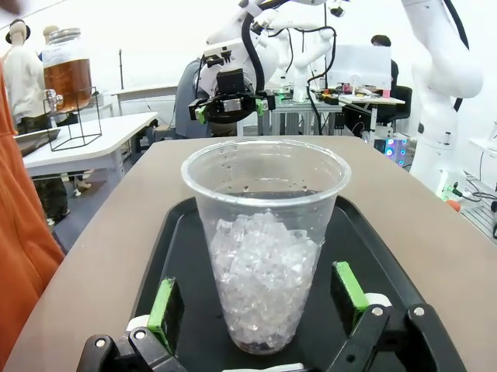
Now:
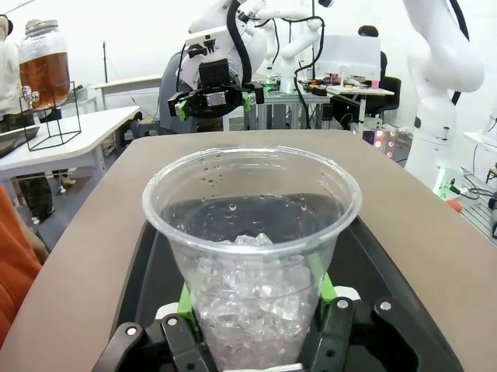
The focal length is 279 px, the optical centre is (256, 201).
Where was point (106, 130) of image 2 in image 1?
[125, 134]
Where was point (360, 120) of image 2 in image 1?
[372, 129]
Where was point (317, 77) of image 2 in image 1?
[329, 87]
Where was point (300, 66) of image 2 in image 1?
[313, 75]
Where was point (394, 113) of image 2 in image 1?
[405, 122]
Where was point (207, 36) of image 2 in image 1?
[224, 48]
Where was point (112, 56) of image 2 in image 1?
[127, 63]
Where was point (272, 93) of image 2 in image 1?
[285, 102]
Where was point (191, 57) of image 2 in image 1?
[209, 67]
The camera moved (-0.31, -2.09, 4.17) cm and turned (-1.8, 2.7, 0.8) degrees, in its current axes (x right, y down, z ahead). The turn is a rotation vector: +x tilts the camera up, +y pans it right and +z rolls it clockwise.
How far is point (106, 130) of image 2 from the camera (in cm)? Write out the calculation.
Same point in image 1: (125, 134)
Lens distortion: too large to triangulate
Depth by eye ≈ 74.0 cm
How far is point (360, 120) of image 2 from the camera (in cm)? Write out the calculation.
Same point in image 1: (372, 129)
Lens distortion: too large to triangulate
Depth by eye ≈ 235.9 cm
